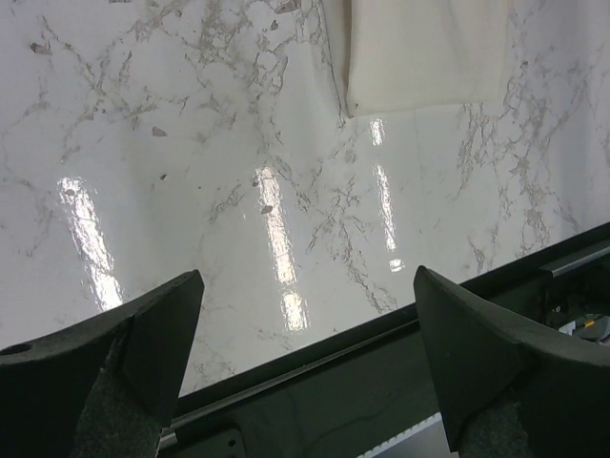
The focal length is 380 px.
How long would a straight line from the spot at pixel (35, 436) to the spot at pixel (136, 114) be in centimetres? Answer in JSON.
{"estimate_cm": 25.3}
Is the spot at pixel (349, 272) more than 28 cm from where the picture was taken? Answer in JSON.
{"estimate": true}
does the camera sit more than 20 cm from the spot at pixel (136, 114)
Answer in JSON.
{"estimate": true}
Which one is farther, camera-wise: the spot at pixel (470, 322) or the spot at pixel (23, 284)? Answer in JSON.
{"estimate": "spot at pixel (23, 284)"}
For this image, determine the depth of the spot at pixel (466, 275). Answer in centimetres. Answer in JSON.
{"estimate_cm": 43.2}
